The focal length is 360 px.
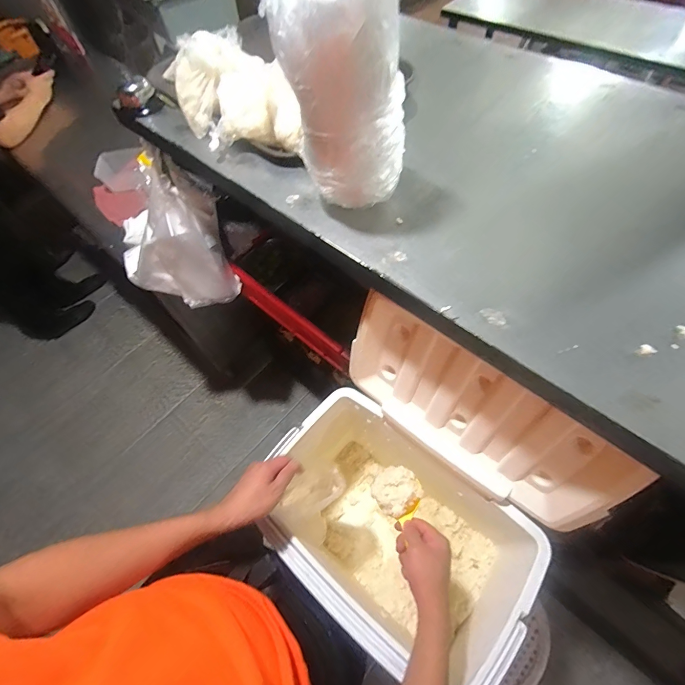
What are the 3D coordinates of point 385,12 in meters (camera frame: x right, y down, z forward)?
(0.040, -0.302, 0.331)

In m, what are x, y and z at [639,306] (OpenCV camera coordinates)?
(0.357, -0.043, 0.436)

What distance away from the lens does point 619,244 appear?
1.656ft

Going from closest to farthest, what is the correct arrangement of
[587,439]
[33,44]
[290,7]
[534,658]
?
[290,7] → [587,439] → [534,658] → [33,44]

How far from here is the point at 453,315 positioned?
423 mm

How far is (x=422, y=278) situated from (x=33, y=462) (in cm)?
218.3

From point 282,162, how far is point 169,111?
297 mm

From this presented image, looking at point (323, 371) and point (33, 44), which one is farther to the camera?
point (33, 44)

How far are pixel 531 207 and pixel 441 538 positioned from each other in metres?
0.512

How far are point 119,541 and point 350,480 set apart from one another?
23.99 inches

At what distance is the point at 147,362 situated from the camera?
1941 millimetres

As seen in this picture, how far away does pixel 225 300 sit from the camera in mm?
1002

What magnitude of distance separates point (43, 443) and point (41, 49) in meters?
1.936

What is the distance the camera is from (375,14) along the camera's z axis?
1.069 feet

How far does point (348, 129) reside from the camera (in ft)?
1.302

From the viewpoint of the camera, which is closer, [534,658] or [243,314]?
[534,658]

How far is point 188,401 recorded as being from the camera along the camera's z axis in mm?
1770

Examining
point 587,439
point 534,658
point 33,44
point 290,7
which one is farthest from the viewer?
point 33,44

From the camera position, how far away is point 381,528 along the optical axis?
913 millimetres

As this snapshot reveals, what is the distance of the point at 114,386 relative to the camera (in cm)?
194.4

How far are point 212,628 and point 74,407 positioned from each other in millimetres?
2046

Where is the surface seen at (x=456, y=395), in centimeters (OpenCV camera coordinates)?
(18.0, 8.4, 57.1)

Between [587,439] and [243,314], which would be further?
[243,314]
